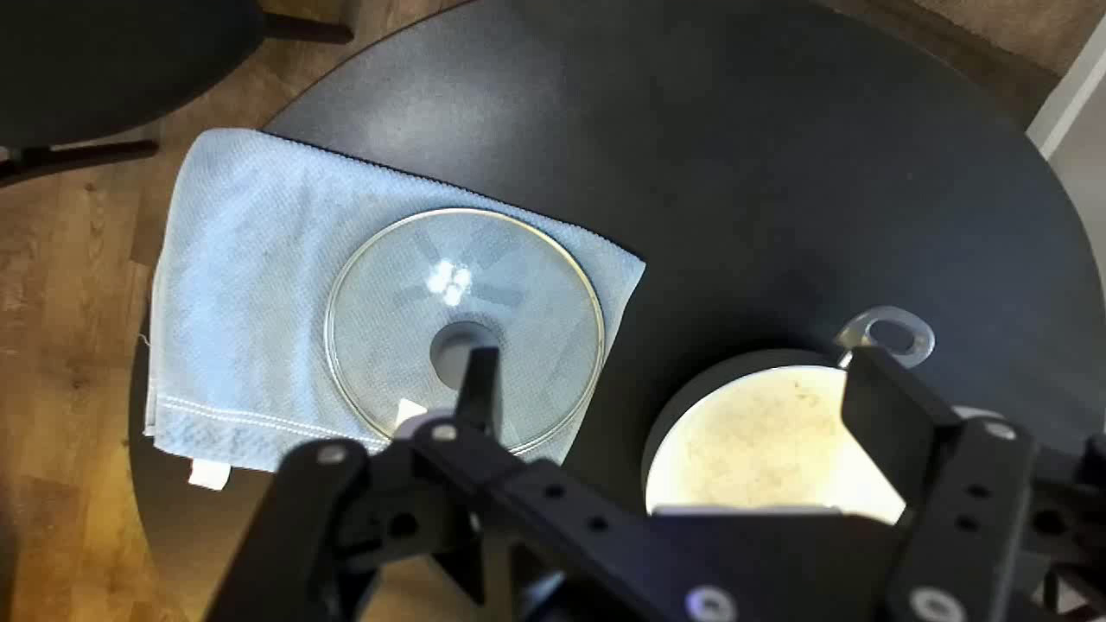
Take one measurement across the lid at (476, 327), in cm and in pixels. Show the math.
True size ≈ 26.5 cm
Opposite edges: (327, 311), (603, 342)
Apparent size = √((603 - 327)² + (342 - 311)²) = 278 px
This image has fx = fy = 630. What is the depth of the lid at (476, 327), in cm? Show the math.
Depth = focal length · true size / apparent size = 630 · 26.5 / 278 = 60.1 cm
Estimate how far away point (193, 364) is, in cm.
61.2
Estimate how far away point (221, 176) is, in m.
0.550
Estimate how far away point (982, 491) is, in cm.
9.3
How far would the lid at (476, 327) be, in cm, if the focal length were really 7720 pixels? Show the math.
Depth = focal length · true size / apparent size = 7720 · 26.5 / 278 = 735.9 cm
